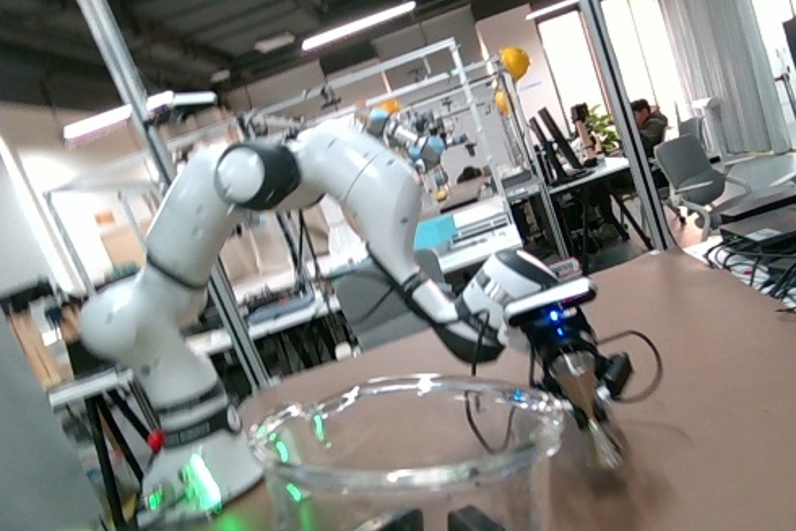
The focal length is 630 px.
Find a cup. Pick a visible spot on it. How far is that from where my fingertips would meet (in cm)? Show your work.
Where the fingertips would meet: at (439, 512), depth ≈ 16.4 cm
Cup: at (410, 483), depth ≈ 9.4 cm
Forward = object depth - fingertip depth = 9.4 - 16.4 = -7.0 cm
Right of the fingertips ≈ 0.0 cm
Down from the fingertips ≈ -3.0 cm
Straight-line distance = sqrt(forward^2 + right^2 + down^2) = sqrt((-7.0)^2 + 0.0^2 + (-3.0)^2) = 7.6 cm
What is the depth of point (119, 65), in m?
1.568
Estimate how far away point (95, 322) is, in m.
0.919
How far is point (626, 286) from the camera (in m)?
1.472
